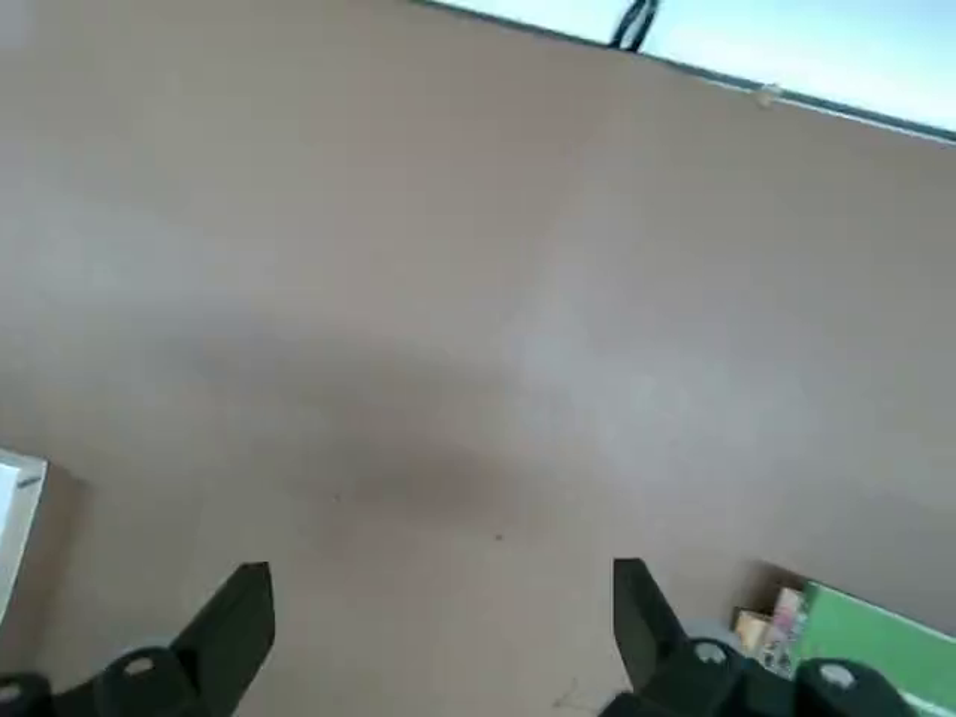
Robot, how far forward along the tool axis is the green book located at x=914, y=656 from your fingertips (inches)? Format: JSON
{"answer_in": 5.0}
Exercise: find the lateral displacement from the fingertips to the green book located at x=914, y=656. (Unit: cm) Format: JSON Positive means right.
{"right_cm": 22.9}
